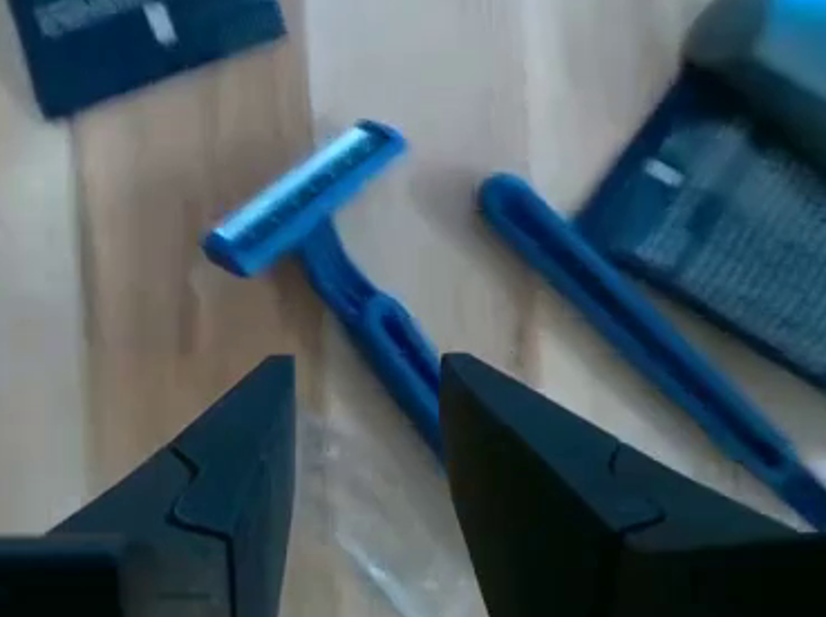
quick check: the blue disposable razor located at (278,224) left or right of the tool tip Left, no doubt.
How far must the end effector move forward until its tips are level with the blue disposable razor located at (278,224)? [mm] Around 18 millimeters forward.
